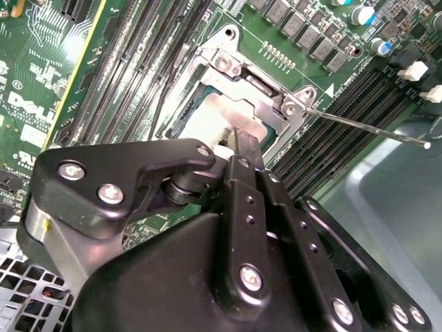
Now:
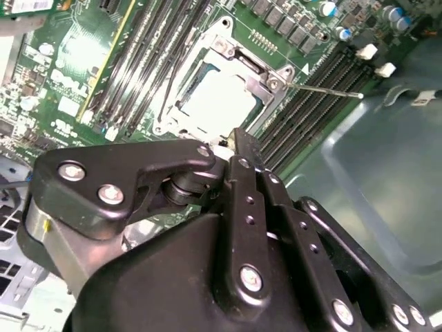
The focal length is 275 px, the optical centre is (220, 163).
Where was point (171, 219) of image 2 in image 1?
hidden
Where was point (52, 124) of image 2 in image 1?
[14, 156]
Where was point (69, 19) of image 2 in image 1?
[25, 29]
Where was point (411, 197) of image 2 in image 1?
out of view
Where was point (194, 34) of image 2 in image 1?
[189, 48]
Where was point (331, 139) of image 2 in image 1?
[358, 172]
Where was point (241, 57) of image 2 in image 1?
[249, 77]
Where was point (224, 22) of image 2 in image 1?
[228, 32]
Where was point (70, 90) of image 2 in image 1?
[33, 116]
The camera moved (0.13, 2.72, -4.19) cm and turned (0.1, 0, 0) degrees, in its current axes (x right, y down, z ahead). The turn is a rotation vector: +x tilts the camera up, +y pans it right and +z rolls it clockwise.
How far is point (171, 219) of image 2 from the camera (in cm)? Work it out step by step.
In image 1: hidden, so can't triangulate
Estimated depth ≈ 28.2 cm
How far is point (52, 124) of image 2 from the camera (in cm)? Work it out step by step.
In image 1: (14, 156)
Lens distortion: small
With the camera's turn undone = (14, 156) rotated by (-0.1, 0, 0) degrees = (14, 156)
Disparity in x = 14 - 52 = -38 px
Pixels from centre = 14 - 220 = -206 px
Depth = (focal length * move right - pixels from centre * move ahead) / disparity = (275 * 0.13 - (-206) * (-4.19)) / (-38) = (35.75 - 863.14) / (-38) = -827.39 / (-38) = 21.8 cm
